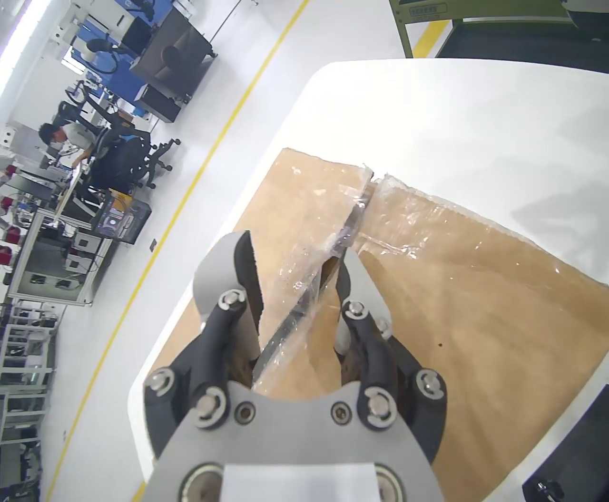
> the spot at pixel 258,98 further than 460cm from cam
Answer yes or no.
No
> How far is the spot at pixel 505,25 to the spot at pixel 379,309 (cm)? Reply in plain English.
Measured in 3D, the distance from the spot at pixel 505,25 to the spot at pixel 379,309 is 129.9cm.
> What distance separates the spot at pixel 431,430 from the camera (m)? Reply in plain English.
From the viewpoint of this photo, the spot at pixel 431,430 is 0.060m away.
